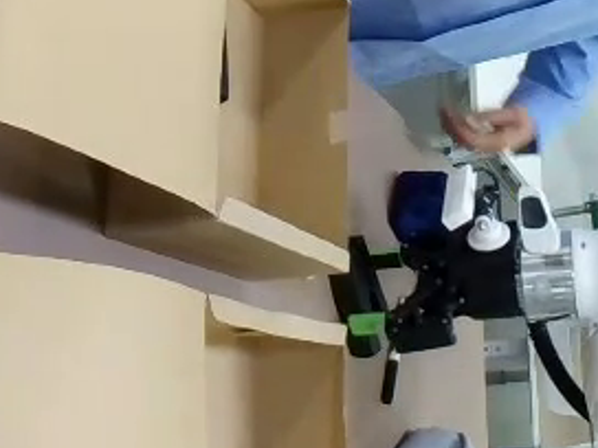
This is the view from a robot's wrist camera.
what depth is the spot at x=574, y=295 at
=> 70.3 cm
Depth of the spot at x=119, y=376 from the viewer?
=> 36.5 cm
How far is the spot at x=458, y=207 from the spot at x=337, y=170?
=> 13.0 cm
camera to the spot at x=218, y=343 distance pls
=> 57.6 cm
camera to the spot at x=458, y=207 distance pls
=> 70.3 cm
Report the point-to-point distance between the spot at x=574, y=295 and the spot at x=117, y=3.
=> 50.4 cm
